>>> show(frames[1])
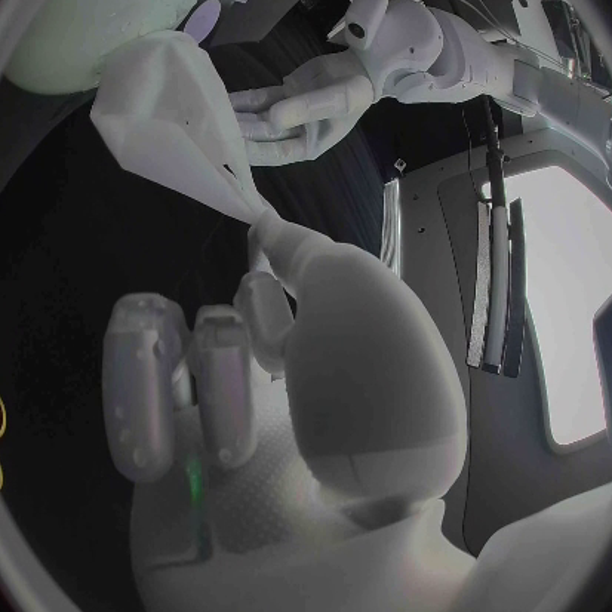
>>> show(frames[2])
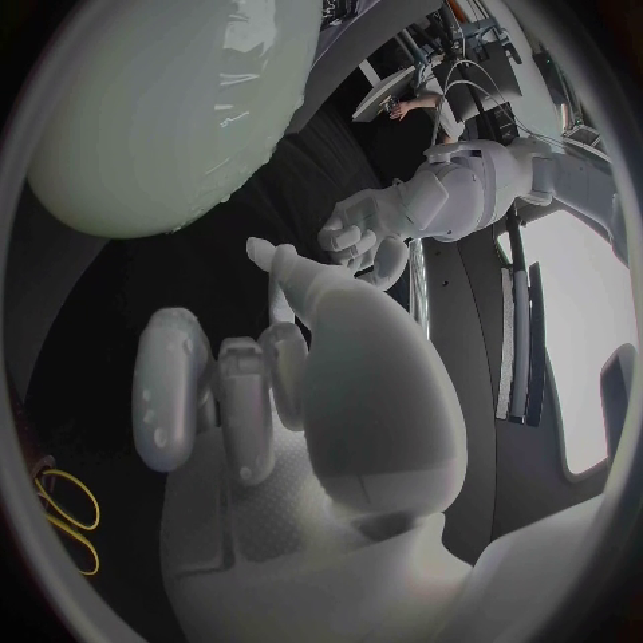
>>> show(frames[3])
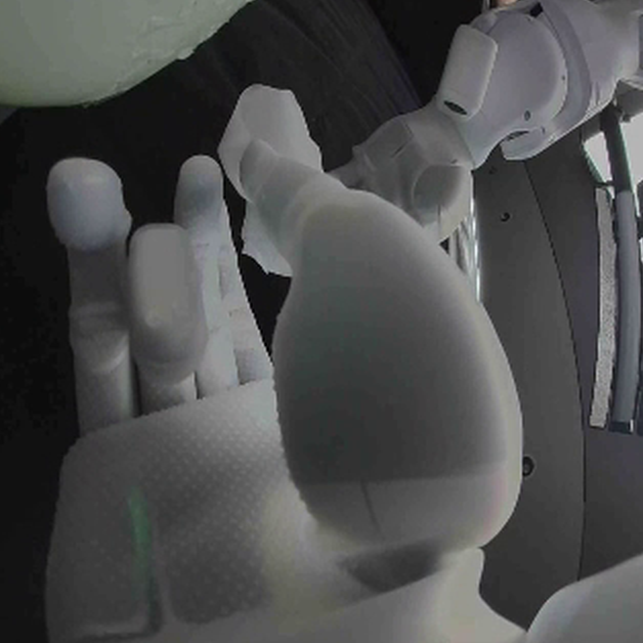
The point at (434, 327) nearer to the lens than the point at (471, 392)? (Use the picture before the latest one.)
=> No.
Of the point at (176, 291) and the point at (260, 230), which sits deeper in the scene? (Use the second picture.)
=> The point at (260, 230).
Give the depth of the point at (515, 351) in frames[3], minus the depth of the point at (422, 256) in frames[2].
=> -3.1 feet.
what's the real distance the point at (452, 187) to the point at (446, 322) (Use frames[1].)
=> Approx. 4.6 feet.
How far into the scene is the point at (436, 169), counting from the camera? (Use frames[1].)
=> Approx. 6.8 feet.
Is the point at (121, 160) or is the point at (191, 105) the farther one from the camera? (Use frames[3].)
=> The point at (191, 105).
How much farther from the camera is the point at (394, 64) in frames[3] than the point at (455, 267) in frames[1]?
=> 1.6 feet.
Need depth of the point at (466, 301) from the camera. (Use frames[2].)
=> Approx. 4.6 feet.
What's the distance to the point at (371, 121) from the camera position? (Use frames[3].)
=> Approx. 4.5 feet.
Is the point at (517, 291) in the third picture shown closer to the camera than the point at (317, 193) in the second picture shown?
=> No.
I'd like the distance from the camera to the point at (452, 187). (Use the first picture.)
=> Approx. 5.8 feet.
